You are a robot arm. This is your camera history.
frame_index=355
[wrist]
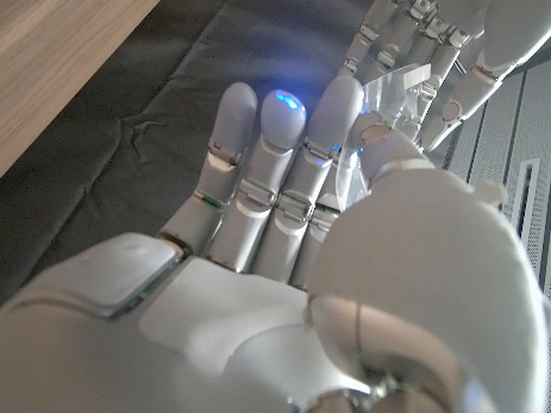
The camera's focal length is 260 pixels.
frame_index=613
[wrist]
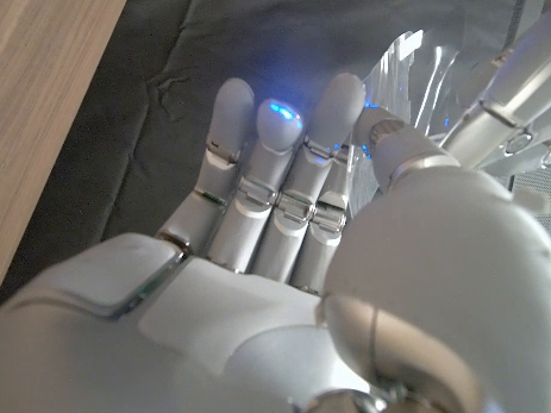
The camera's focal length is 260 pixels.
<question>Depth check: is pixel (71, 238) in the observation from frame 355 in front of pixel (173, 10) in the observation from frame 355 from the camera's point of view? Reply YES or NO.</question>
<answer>YES</answer>
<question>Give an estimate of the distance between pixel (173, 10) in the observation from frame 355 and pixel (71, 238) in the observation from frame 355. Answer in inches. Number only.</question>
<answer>16.8</answer>
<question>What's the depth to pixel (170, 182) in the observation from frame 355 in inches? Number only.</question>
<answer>19.2</answer>
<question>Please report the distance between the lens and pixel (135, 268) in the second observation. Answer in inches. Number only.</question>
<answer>2.7</answer>
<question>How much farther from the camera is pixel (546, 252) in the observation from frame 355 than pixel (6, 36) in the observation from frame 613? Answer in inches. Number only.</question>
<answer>32.2</answer>
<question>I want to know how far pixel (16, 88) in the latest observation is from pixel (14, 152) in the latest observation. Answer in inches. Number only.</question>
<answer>2.8</answer>
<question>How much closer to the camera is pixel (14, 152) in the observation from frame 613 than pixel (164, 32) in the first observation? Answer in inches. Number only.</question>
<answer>8.1</answer>
